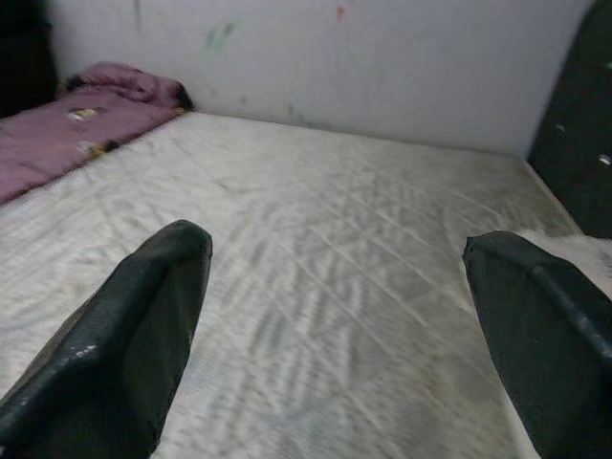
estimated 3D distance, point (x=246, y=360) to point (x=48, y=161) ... 31.4 inches
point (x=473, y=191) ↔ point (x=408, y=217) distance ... 10.6 inches
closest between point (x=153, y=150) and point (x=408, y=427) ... Point (x=408, y=427)
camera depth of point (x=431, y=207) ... 37.7 inches
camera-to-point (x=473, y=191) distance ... 41.3 inches
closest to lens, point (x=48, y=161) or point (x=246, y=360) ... Point (x=246, y=360)
